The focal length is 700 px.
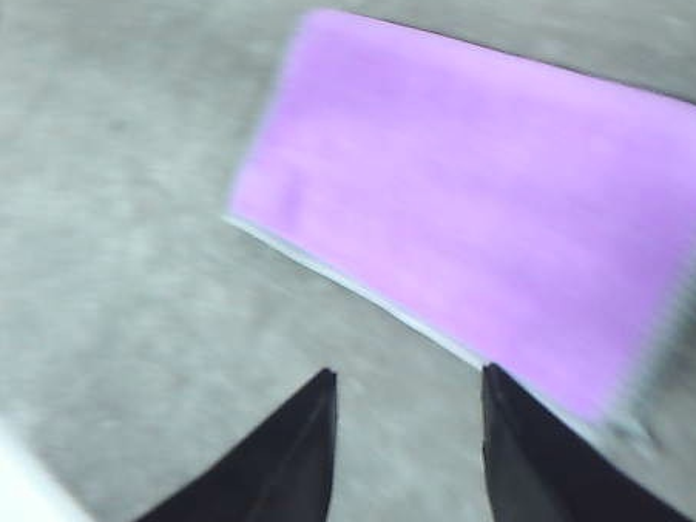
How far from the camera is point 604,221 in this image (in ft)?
0.837

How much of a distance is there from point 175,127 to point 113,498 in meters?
0.205

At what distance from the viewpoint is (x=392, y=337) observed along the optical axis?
305 mm

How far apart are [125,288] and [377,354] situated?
17.3cm

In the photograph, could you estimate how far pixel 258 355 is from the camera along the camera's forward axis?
1.123 feet

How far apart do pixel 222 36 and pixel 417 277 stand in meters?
0.213

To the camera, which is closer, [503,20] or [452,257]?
[452,257]

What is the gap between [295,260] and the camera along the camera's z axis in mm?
343

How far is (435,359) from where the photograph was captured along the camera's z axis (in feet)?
0.956

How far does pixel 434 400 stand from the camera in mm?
286

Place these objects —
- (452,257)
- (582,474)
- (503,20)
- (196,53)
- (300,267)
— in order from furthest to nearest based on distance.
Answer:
(196,53), (300,267), (503,20), (452,257), (582,474)

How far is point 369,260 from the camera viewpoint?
1.026 ft

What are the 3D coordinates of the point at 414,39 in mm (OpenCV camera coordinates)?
(30, -102, 317)

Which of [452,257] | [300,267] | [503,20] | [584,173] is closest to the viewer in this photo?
[584,173]

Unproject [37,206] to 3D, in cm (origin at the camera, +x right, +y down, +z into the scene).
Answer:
(-20.3, -3.7, 48.0)

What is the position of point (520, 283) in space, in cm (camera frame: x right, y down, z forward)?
(6.8, 0.9, 27.1)

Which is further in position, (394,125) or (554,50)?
(394,125)

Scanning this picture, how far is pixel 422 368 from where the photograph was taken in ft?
0.964

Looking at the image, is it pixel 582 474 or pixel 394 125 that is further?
pixel 394 125

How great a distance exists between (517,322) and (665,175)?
0.253 feet

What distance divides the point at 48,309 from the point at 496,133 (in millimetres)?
299

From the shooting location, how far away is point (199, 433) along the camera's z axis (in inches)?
13.80

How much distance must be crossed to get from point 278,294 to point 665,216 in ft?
0.600
